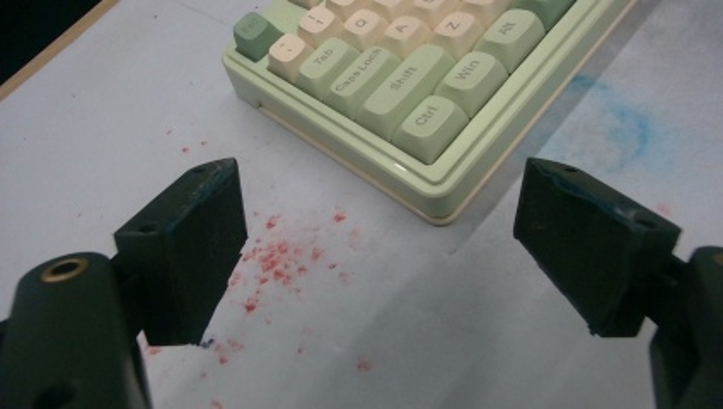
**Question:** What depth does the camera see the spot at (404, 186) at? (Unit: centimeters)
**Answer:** The depth is 13.0 centimeters.

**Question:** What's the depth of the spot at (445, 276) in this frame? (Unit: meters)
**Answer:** I'd say 0.129 meters.

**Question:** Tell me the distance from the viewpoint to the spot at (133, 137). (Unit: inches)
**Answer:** 9.0 inches or so.

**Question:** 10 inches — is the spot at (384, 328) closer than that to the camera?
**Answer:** yes

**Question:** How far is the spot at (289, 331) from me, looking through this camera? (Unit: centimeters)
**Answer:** The spot at (289, 331) sits about 13.7 centimeters away.

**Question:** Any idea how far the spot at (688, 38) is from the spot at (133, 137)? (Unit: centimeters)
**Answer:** Roughly 28.1 centimeters.

